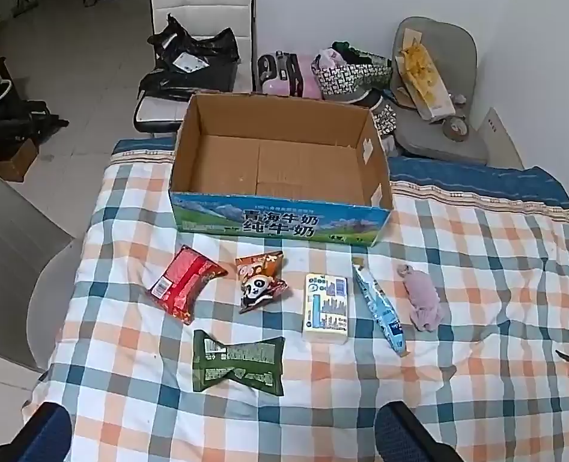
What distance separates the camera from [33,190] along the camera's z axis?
1.502 metres

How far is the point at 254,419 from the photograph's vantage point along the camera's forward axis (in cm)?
42.4

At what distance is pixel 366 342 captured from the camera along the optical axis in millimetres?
521

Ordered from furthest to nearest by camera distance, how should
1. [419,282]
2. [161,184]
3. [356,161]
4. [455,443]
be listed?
1. [356,161]
2. [161,184]
3. [419,282]
4. [455,443]

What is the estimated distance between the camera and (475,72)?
4.383 feet

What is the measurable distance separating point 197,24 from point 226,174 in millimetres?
962

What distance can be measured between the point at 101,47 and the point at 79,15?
1.010 m

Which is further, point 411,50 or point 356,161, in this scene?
point 411,50

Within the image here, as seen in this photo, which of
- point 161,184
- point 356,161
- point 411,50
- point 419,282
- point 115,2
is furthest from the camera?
point 115,2

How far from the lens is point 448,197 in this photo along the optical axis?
710 mm

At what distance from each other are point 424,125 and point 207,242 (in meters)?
1.100

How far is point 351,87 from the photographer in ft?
3.990

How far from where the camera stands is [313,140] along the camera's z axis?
0.735 metres

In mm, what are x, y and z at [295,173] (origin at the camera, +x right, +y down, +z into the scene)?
(23, -107, 687)

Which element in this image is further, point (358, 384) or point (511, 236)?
point (511, 236)

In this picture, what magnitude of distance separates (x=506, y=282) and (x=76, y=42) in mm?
3163

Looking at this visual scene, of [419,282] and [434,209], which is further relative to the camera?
[434,209]

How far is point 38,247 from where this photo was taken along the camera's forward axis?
0.802 meters

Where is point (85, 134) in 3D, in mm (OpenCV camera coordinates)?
(-1034, -564, 1737)

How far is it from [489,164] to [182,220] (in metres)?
1.274

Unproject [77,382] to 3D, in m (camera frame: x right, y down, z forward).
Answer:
(-0.286, 0.206, 0.421)

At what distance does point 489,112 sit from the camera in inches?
51.40

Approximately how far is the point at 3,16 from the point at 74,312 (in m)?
4.553
